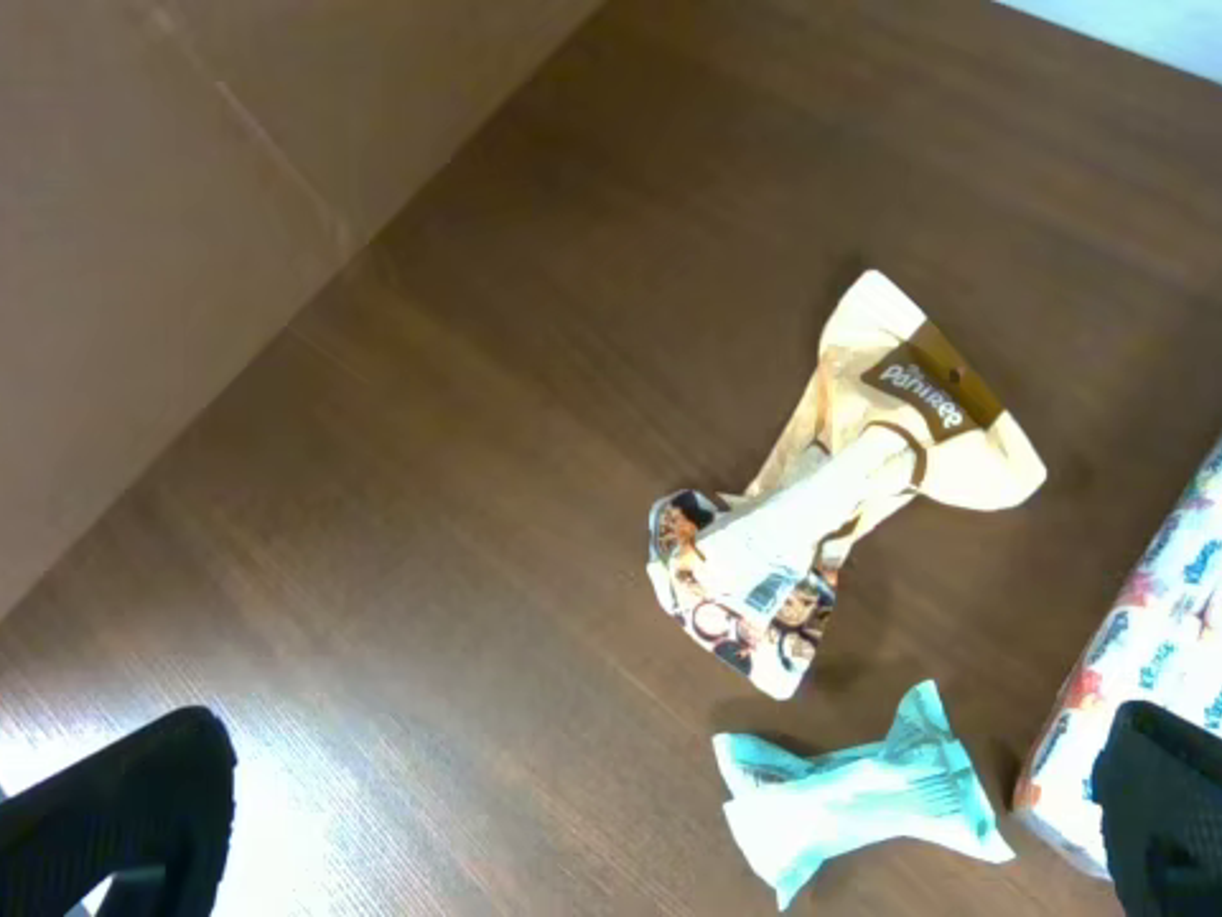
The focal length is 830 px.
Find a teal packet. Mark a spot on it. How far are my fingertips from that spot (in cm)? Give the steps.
Where the fingertips would meet: at (688, 753), depth ≈ 9.5 cm
Teal packet: at (856, 798), depth ≈ 36.6 cm
Forward = object depth - fingertip depth = 36.6 - 9.5 = 27.1 cm
Right of the fingertips ≈ 7.2 cm
Down from the fingertips ≈ 11.6 cm
Distance = √(forward² + right² + down²) = √(27.1² + 7.2² + 11.6²) = 30.3 cm
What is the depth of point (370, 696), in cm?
46.6
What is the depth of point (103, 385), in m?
0.500
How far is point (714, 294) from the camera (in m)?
0.533
